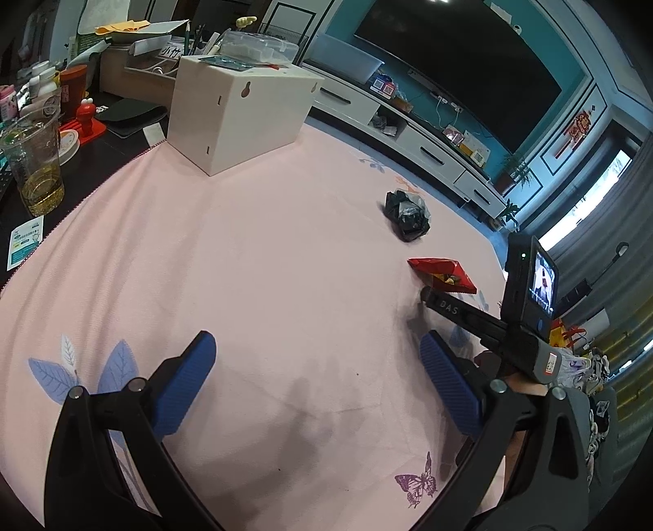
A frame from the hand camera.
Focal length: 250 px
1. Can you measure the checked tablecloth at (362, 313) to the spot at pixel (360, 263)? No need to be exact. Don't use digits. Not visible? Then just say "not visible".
not visible
2. What's the z-distance of the pink tablecloth at (245, 266) from the camera? No need to be exact. Don't use digits. Not visible? Then just say "not visible".
twenty-one centimetres
